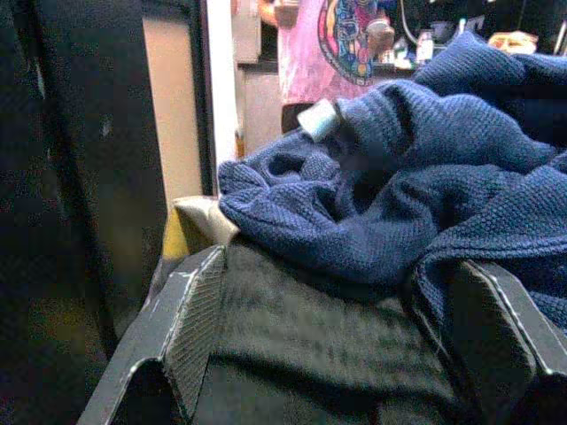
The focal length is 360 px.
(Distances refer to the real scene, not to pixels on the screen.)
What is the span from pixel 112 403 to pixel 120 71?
244 mm

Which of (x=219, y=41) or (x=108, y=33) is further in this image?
(x=219, y=41)

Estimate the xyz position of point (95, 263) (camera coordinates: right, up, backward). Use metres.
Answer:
(-0.119, -0.032, -0.222)

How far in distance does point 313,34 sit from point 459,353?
1157mm

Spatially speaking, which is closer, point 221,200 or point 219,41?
point 221,200

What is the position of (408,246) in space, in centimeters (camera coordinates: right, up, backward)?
(3.4, -0.9, -10.0)

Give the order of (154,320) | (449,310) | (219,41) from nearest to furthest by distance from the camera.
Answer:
(154,320) → (449,310) → (219,41)

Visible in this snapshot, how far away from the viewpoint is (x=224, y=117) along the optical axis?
102.5 cm

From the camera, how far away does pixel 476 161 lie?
10.4 cm

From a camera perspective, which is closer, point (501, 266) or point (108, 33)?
point (501, 266)

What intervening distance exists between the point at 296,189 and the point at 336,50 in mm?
1109

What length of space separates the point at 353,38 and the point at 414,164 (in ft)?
3.747

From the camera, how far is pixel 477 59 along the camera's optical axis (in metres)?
0.116

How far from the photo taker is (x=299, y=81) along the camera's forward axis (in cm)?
112.2

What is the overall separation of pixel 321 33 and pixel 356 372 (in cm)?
116.0

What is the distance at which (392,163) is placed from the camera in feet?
0.351

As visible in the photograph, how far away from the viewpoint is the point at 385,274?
0.331ft

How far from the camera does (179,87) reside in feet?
2.831

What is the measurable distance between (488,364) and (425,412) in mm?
21

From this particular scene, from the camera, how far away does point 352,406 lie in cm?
8.8

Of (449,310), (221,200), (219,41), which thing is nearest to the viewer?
(449,310)

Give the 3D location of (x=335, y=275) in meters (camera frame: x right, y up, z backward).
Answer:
(0.014, -0.018, -0.103)

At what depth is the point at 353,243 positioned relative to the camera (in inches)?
4.00
